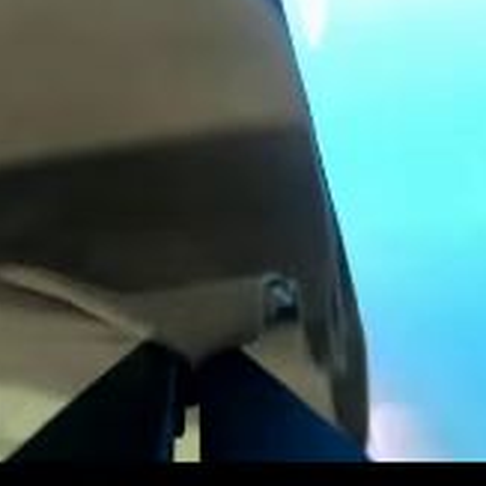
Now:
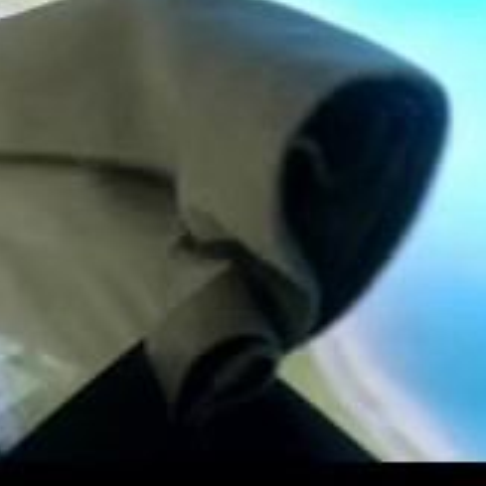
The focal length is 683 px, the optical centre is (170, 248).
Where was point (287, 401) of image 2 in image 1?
on the gripper
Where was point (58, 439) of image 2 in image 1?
on the gripper
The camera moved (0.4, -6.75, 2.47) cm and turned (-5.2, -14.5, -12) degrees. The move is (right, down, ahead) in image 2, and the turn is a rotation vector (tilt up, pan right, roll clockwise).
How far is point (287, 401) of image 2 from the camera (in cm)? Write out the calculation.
Match in image 1: it moves with the camera, so can't triangulate
Estimated depth ≈ 12.0 cm
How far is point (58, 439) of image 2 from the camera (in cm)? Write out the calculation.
Match in image 1: it moves with the camera, so can't triangulate
Estimated depth ≈ 10.5 cm
